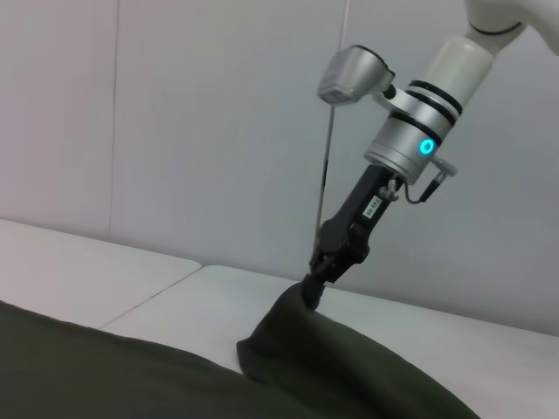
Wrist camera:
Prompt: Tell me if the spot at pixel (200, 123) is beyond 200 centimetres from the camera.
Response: no

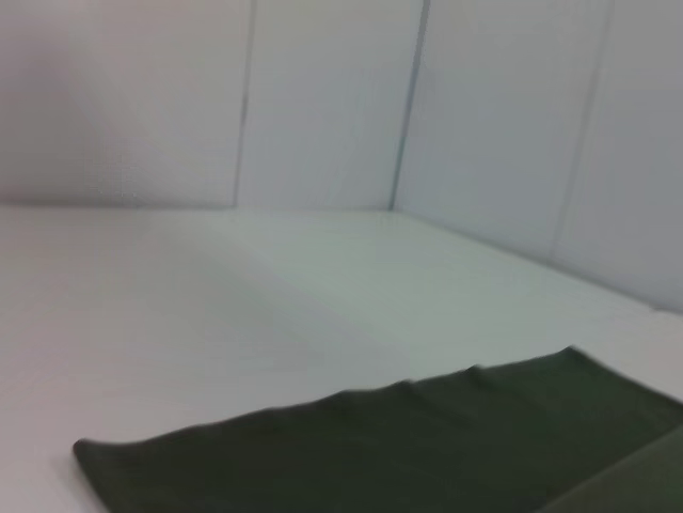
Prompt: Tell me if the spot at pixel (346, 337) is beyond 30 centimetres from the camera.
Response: yes

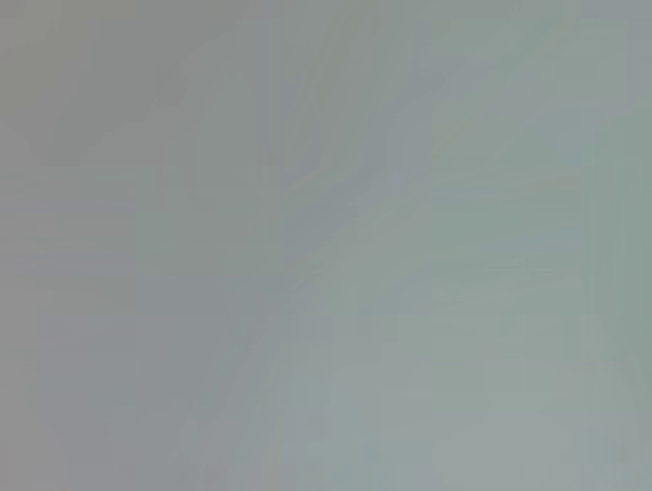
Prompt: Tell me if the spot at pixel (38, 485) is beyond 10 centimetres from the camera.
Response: yes

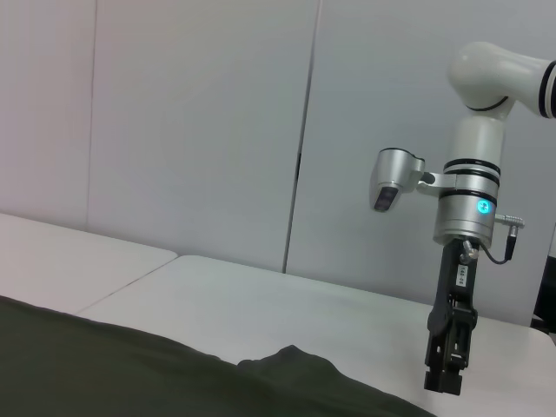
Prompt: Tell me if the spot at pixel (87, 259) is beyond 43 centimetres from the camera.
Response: yes

